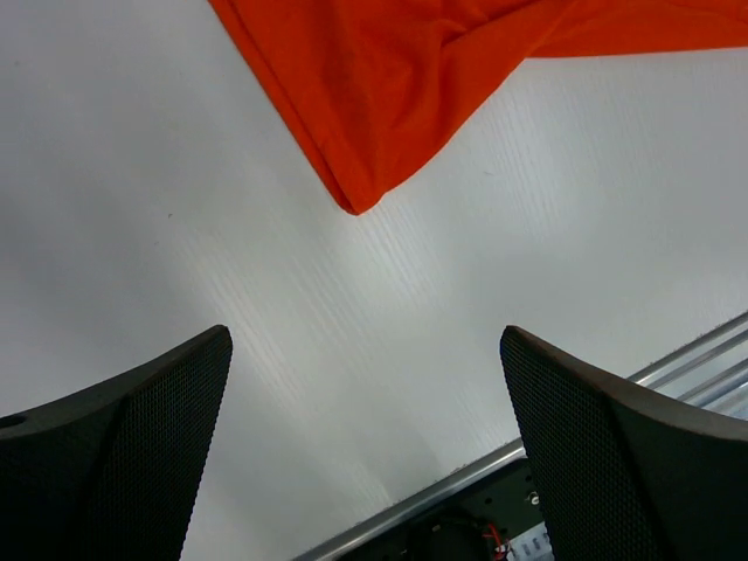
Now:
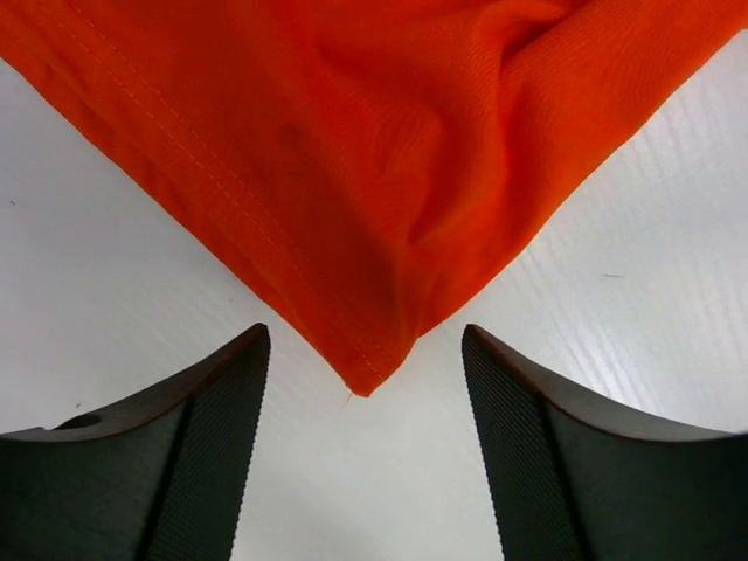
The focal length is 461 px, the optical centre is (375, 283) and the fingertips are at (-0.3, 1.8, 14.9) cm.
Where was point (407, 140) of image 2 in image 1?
[396, 75]
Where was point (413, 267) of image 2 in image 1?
[389, 143]
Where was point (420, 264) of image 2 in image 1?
[393, 143]
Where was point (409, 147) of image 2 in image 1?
[396, 78]
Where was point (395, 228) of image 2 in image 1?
[384, 119]
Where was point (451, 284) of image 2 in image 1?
[406, 160]
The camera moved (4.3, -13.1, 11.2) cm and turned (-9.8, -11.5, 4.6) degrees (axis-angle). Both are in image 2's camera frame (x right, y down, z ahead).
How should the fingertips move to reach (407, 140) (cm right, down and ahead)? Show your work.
In image 1: (396, 75)
Lens distortion: small
Without the rotation = (396, 75) rotated by (9.8, 11.5, -4.6) degrees = (475, -42)
Shift in y = -42 - 140 = -182 px
Pixels from centre = -42 - 283 = -325 px
Depth = (focal length * move down - pixels from centre * move ahead) / shift = (461 * (-13.1) - (-325) * 11.2) / (-182) = (-6039.1 - (-3640)) / (-182) = -2399.1 / (-182) = 13.2 cm
Right of the camera = (x - centre x) * depth / focal length = (407 - 375) * 13.2 / 461 = 0.9 cm
Down from the camera = (y - centre y) * depth / focal length = (140 - 283) * 13.2 / 461 = -4.1 cm
Offset = (right, down, depth) - fingertips = (0.9, -4.1, 13.2) - (-0.3, 1.8, 14.9) = (1.2, -5.9, -1.7) cm
Is that point where the fingertips would close? no
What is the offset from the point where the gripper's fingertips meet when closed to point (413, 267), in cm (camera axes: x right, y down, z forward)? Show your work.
In image 1: (389, 143)
Lens distortion: small
Without the rotation = (389, 143) rotated by (9.8, 11.5, -4.6) degrees = (472, 41)
Shift in y = 41 - 267 = -226 px
Pixels from centre = 41 - 283 = -242 px
Depth = (focal length * move down - pixels from centre * move ahead) / shift = (461 * (-13.1) - (-242) * 11.2) / (-226) = (-6039.1 - (-2710.4)) / (-226) = -3328.7 / (-226) = 14.7 cm
Right of the camera = (x - centre x) * depth / focal length = (413 - 375) * 14.7 / 461 = 1.2 cm
Down from the camera = (y - centre y) * depth / focal length = (267 - 283) * 14.7 / 461 = -0.5 cm
Offset = (right, down, depth) - fingertips = (1.2, -0.5, 14.7) - (-0.3, 1.8, 14.9) = (1.5, -2.3, -0.2) cm
Is that point where the fingertips would close? no
